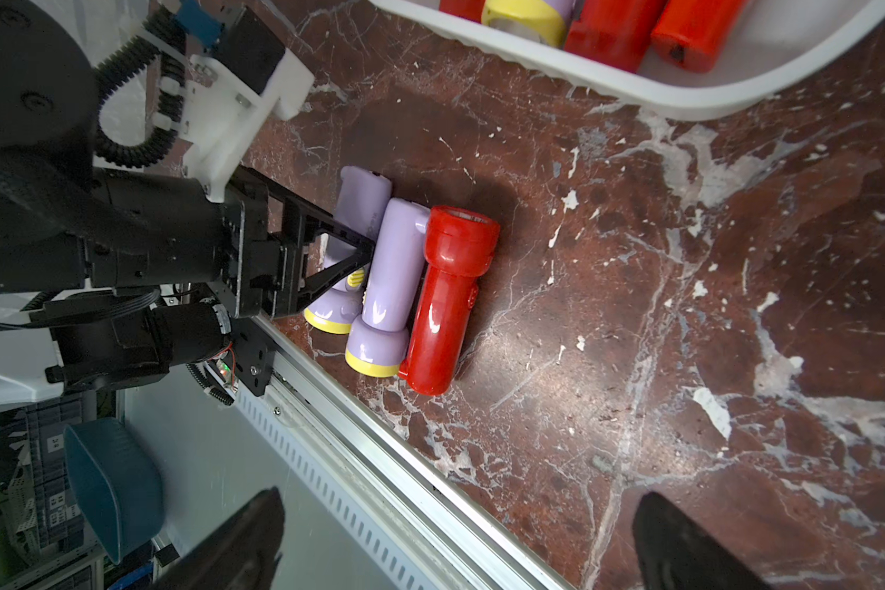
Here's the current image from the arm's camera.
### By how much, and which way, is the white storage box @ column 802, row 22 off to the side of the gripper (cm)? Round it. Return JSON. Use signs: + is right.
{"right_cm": 15}

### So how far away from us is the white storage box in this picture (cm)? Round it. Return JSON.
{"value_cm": 15}

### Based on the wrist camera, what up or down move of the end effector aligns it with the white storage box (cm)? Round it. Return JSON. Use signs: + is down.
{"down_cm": -12}

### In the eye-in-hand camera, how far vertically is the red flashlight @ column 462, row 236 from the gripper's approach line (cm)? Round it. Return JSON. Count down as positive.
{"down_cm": -3}

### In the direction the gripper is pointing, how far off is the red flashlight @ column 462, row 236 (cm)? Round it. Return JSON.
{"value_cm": 14}

